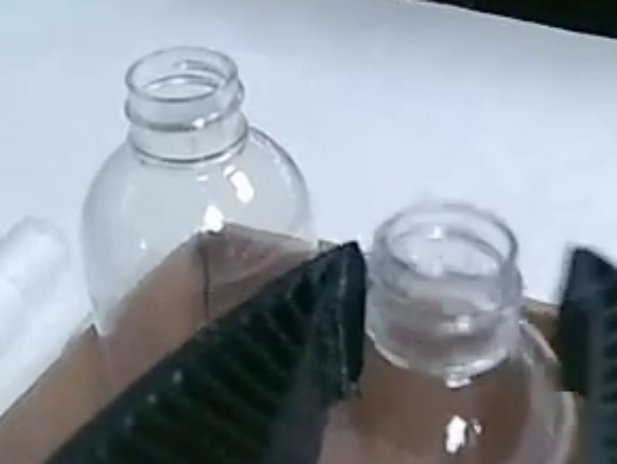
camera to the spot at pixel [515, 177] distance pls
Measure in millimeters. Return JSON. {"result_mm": 345}
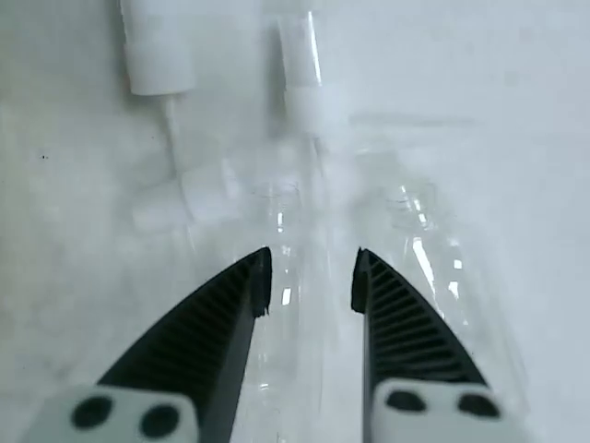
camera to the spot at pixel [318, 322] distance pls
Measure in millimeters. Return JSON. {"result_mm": 205}
